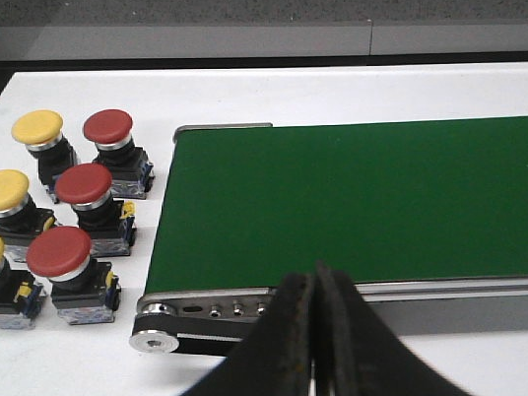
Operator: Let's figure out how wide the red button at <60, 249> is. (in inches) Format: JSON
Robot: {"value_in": 1.5}
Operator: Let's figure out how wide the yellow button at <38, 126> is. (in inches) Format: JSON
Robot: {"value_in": 1.4}
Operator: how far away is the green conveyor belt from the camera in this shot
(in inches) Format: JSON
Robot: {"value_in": 13.4}
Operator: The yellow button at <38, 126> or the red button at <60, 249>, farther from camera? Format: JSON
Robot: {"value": "yellow button"}
